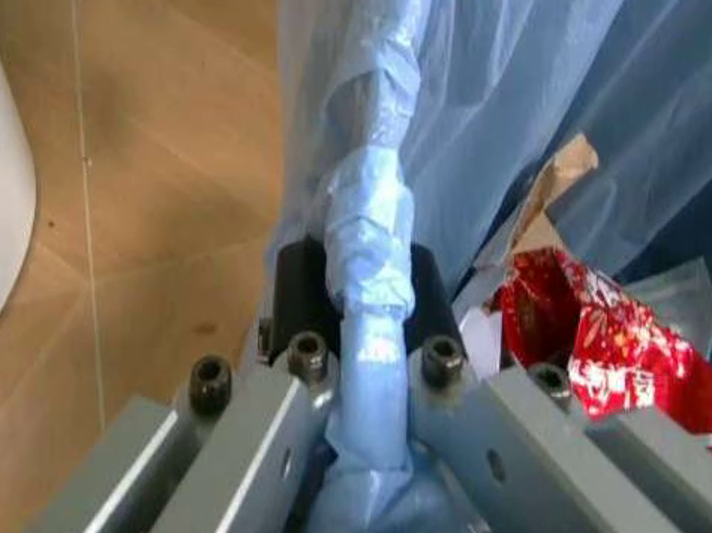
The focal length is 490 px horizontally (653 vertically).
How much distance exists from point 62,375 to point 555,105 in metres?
0.436

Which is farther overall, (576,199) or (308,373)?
(576,199)

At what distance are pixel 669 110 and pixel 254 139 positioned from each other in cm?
44.2

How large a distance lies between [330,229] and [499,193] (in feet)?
0.301

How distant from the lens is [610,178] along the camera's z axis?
0.205 m

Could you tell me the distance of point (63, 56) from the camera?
1.761 ft

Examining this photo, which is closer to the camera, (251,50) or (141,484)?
(141,484)

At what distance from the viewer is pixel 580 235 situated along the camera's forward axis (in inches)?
8.60

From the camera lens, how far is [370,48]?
0.307ft

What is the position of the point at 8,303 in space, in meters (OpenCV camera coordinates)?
(-0.327, 0.027, 0.428)

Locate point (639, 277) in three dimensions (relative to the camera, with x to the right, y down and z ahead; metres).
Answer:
(0.124, 0.003, 0.228)

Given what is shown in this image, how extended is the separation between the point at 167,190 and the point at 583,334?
45.4 centimetres

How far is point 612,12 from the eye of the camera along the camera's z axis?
0.472 feet

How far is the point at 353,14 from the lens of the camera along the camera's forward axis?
10.0 centimetres

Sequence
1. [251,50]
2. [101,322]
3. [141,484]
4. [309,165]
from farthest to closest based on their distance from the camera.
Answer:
[251,50]
[101,322]
[309,165]
[141,484]

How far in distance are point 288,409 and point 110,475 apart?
0.027 metres

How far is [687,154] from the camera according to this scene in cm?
19.6

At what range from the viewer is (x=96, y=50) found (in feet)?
1.805

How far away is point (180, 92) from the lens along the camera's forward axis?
1.829ft

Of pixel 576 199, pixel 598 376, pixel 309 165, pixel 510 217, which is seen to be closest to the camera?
pixel 309 165

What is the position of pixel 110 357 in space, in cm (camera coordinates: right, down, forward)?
(-22.9, 6.4, 43.6)

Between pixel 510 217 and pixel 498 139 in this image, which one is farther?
pixel 510 217

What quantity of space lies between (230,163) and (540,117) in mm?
435
